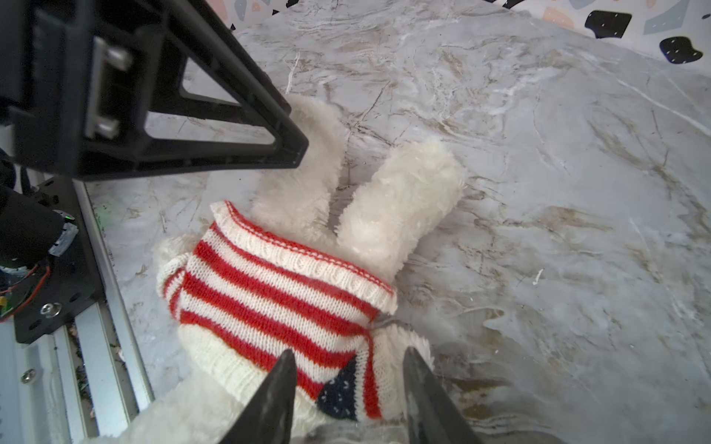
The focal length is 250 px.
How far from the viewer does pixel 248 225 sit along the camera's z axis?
15.3cm

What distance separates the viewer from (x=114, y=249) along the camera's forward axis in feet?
0.90

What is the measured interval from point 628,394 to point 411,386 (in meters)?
0.22

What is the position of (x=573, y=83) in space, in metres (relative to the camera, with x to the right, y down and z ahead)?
(0.307, -0.174, 0.344)

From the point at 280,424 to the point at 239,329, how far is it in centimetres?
7.9

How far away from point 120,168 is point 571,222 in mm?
340

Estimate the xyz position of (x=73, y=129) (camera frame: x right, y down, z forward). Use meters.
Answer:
(-0.079, -0.024, 0.072)

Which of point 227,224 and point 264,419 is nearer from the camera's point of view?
point 264,419

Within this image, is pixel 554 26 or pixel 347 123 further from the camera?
pixel 554 26

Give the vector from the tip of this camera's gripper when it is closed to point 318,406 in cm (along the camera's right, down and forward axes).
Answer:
(-1.6, 4.5, 4.2)

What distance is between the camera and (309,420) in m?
0.14

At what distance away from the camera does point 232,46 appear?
0.14m

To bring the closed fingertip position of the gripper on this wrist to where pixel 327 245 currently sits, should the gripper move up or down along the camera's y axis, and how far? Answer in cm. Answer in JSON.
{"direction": "up", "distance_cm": 3.3}

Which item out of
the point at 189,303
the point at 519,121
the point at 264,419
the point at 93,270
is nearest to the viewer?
the point at 264,419

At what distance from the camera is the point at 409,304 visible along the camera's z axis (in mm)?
222

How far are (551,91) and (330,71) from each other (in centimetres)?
31.6

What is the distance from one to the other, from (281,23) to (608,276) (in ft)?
1.99

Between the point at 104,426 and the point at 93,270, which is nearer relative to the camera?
the point at 104,426

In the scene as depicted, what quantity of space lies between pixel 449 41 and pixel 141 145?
479 mm

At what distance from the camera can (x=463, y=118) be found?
32.8 centimetres

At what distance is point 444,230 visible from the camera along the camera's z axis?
0.25 m

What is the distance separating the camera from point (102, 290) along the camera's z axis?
250 mm

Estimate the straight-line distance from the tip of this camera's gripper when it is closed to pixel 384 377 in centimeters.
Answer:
6.1

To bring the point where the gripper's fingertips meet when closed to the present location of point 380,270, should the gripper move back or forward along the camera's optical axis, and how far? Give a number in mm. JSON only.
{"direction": "forward", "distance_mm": 74}

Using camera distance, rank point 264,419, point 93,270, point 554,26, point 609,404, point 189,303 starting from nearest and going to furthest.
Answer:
point 264,419 → point 189,303 → point 609,404 → point 93,270 → point 554,26

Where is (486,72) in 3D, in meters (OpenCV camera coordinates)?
(0.203, -0.204, 0.371)

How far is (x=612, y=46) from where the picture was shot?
37.8cm
